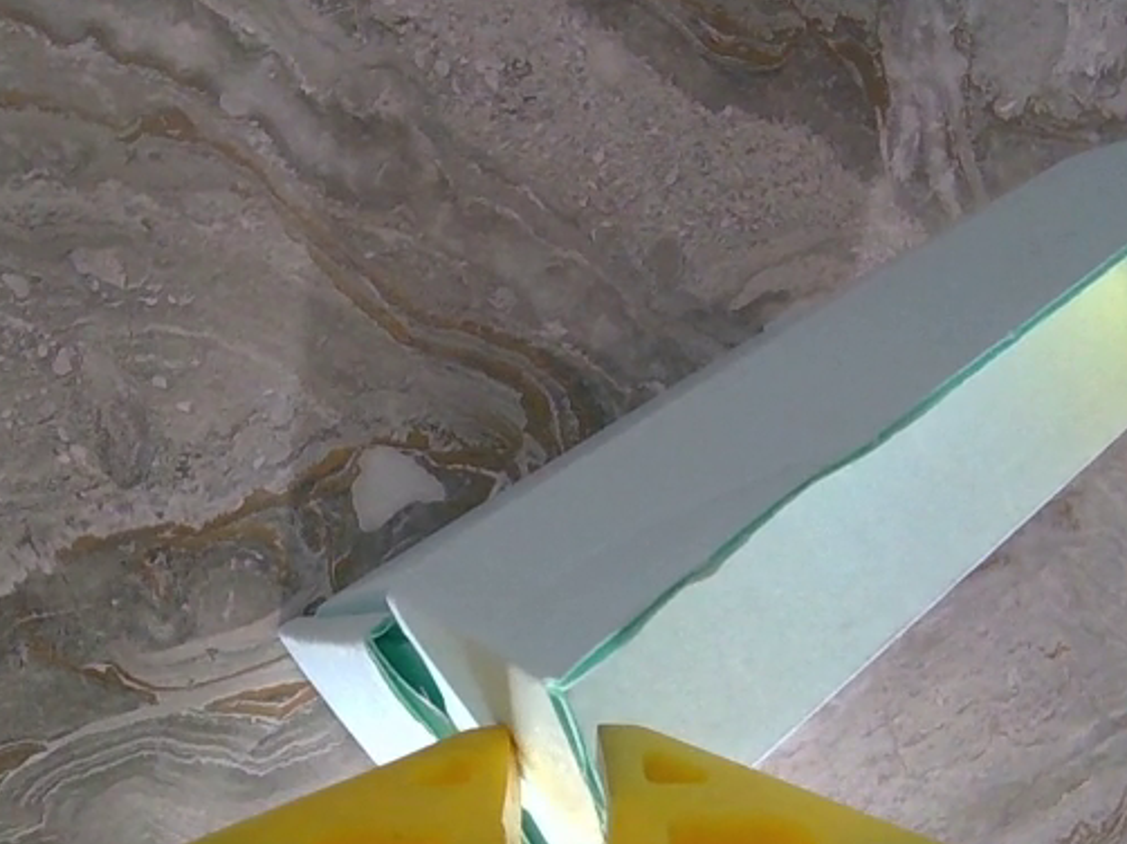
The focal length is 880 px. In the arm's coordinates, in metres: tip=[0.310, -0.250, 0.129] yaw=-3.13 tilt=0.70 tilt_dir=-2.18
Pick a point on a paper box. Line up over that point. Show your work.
Paper box: at (1042, 355)
Spot straight below the gripper: (331, 656)
Error right in the picture ≈ 0.089 m
Error up in the picture ≈ 0.054 m
Picture right, in the arm's axes = (cos(yaw), sin(yaw)) = (cos(-3.13), sin(-3.13)) = (-1.000, -0.012)
Picture up, in the arm's axes = (-sin(yaw), cos(yaw)) = (0.012, -1.000)
Move = error right · picture right + error up · picture up = 0.089 · (-1.000, -0.012) + 0.054 · (0.012, -1.000) = (-0.088, -0.055) m
Goal = tip + move = (0.310, -0.250) + (-0.088, -0.055) = (0.222, -0.305) m
Distance to move = √((-0.088)² + (-0.055)²) = 0.104 m
Already lined up (within 0.02 m)? 0.104 ≥ 0.02, so no
